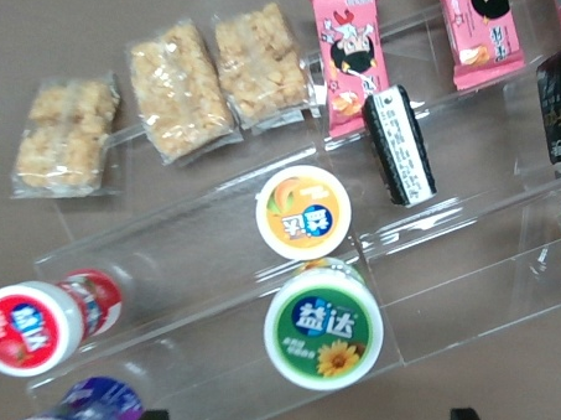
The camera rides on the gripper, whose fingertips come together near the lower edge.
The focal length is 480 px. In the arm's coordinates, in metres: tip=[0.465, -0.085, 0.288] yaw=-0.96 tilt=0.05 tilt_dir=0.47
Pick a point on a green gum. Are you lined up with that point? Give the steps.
Green gum: at (323, 325)
Spot straight below the gripper: (323, 354)
Offset right in the picture ~ 0.001 m
Offset up in the picture ~ 0.014 m
Picture right, in the arm's axes = (cos(yaw), sin(yaw)) = (cos(-0.96), sin(-0.96)) = (0.574, -0.819)
Picture up, in the arm's axes = (-sin(yaw), cos(yaw)) = (0.819, 0.574)
Move = offset right * picture right + offset up * picture up = 0.001 * (0.574, -0.819) + 0.014 * (0.819, 0.574) = (0.012, 0.007) m
Goal = tip + move = (0.465, -0.085) + (0.012, 0.007) = (0.477, -0.078) m
Length of the move = sqrt(0.012**2 + 0.007**2) = 0.014 m
Lined up (within 0.02 m)? 0.014 < 0.02, so yes
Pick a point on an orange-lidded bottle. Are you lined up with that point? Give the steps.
Orange-lidded bottle: at (304, 212)
Spot straight below the gripper: (323, 354)
Offset right in the picture ~ -0.012 m
Offset up in the picture ~ 0.065 m
Picture right, in the arm's axes = (cos(yaw), sin(yaw)) = (cos(-0.96), sin(-0.96)) = (0.574, -0.819)
Picture up, in the arm's axes = (-sin(yaw), cos(yaw)) = (0.819, 0.574)
Move = offset right * picture right + offset up * picture up = -0.012 * (0.574, -0.819) + 0.065 * (0.819, 0.574) = (0.046, 0.047) m
Goal = tip + move = (0.465, -0.085) + (0.046, 0.047) = (0.511, -0.038) m
Length of the move = sqrt(0.046**2 + 0.047**2) = 0.066 m
Lined up (within 0.02 m)? 0.066 >= 0.02, so no
